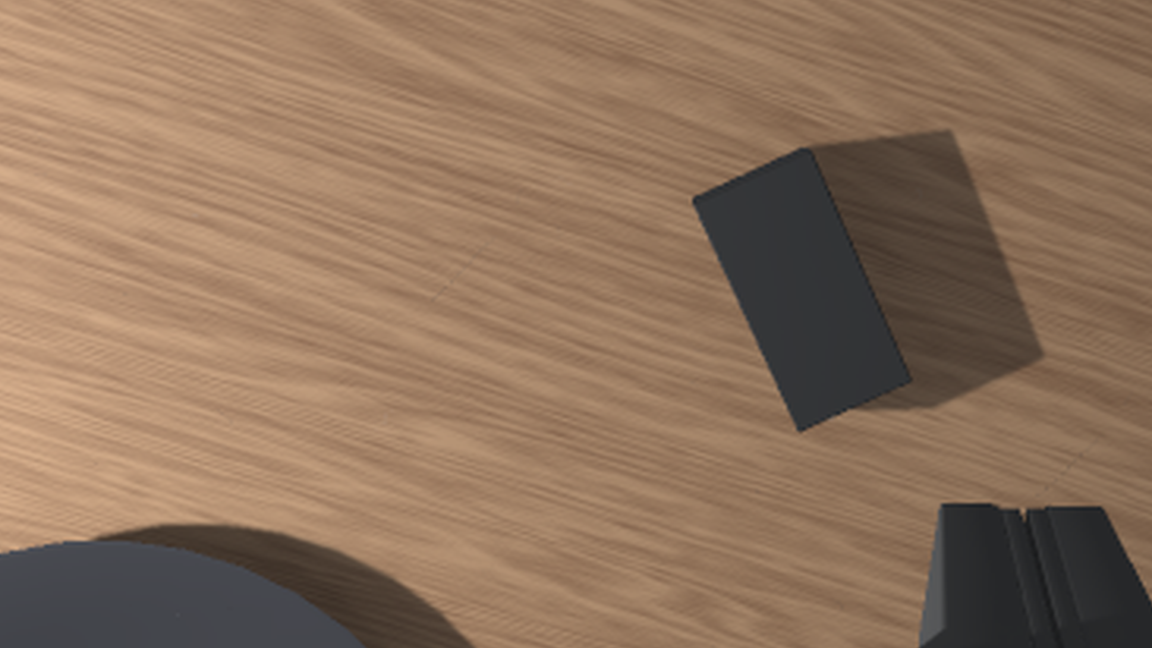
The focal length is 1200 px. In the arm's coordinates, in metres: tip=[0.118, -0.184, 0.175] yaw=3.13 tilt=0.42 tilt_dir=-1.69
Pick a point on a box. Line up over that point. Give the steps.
Box: pixel (801, 287)
Where the gripper would land: (793, 268)
Offset right in the picture ~ 0.002 m
Offset up in the picture ~ -0.007 m
Picture right, in the arm's axes = (cos(yaw), sin(yaw)) = (cos(3.13), sin(3.13)) = (-1.000, 0.012)
Picture up, in the arm's axes = (-sin(yaw), cos(yaw)) = (-0.012, -1.000)
Move = offset right * picture right + offset up * picture up = 0.002 * (-1.000, 0.012) + (-0.007) * (-0.012, -1.000) = (-0.002, 0.007) m
New position = tip + move = (0.118, -0.184) + (-0.002, 0.007) = (0.116, -0.177) m
Distance to move = sqrt((-0.002)**2 + 0.007**2) = 0.007 m
Lined up already (within 0.02 m)? 0.007 < 0.02, so yes
